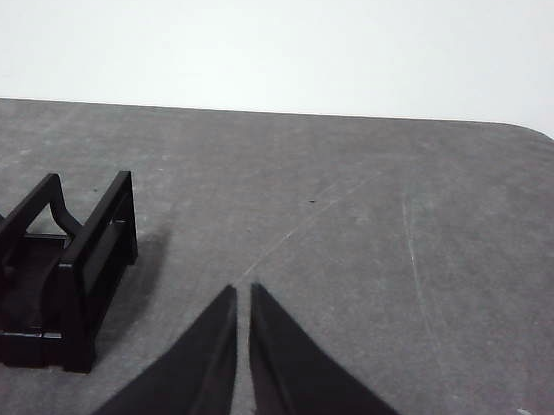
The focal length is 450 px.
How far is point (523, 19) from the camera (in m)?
0.667
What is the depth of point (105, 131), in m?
0.622
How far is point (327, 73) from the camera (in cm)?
71.0
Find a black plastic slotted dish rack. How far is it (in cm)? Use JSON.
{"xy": [12, 318], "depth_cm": 26.4}
